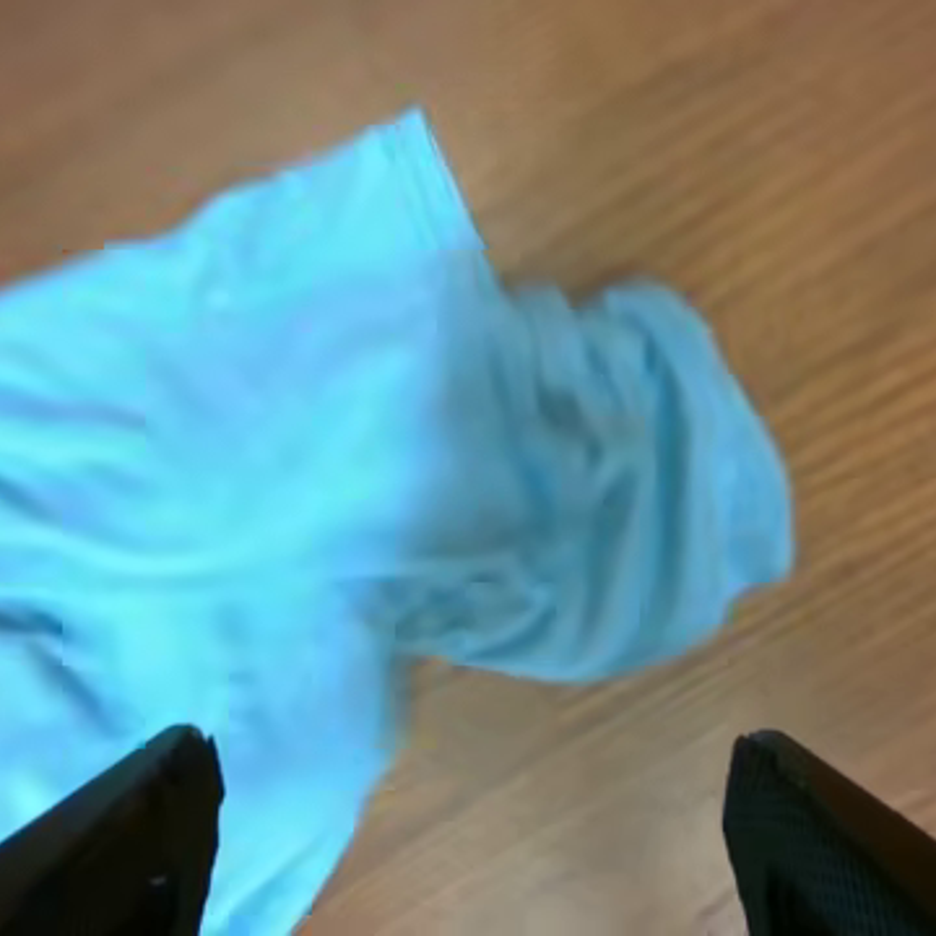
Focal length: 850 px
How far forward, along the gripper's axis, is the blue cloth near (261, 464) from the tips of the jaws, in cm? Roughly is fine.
21 cm.
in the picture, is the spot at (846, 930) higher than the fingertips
No.
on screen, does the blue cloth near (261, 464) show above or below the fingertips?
Above.
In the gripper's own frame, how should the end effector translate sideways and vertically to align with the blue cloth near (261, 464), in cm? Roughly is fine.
8 cm to the left / 6 cm down.
